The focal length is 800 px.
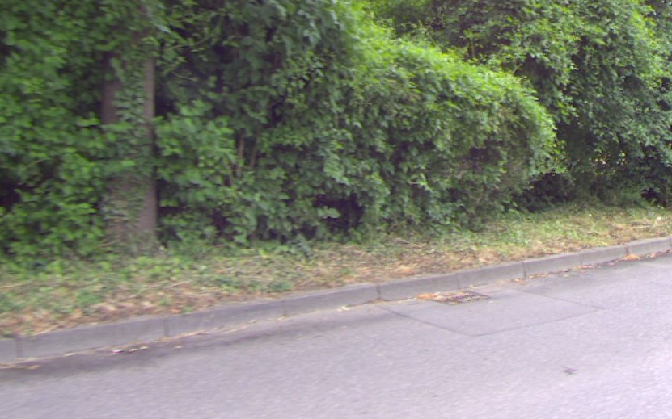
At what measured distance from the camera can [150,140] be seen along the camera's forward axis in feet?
21.9

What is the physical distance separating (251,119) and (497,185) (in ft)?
11.6

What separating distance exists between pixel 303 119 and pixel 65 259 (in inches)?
99.3

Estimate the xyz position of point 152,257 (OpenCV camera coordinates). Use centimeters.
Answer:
(-152, 37, 671)

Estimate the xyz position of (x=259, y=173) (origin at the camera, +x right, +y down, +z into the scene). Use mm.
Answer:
(-717, -334, 7552)

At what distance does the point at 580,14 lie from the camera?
983 cm

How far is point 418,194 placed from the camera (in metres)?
8.91

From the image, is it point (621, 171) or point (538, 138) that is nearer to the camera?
point (538, 138)

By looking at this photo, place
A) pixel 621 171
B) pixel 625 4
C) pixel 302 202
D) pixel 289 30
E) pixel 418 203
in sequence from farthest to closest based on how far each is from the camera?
1. pixel 621 171
2. pixel 625 4
3. pixel 418 203
4. pixel 302 202
5. pixel 289 30

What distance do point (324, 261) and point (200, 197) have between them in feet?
4.19

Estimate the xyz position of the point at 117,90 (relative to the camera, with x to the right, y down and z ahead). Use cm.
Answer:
(-177, -93, 645)

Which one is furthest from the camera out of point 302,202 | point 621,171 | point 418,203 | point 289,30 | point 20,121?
point 621,171

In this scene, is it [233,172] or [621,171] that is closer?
[233,172]

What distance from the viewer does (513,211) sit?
10.6 metres

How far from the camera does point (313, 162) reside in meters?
7.85

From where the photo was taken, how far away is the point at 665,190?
12154mm

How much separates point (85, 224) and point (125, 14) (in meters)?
1.67

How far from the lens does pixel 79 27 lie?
20.6 ft

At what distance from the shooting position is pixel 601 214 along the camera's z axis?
10.8 metres

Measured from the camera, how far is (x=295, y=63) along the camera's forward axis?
7.43 m

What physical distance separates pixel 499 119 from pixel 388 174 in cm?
151

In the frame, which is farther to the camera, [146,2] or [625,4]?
[625,4]

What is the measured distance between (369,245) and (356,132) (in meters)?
1.09
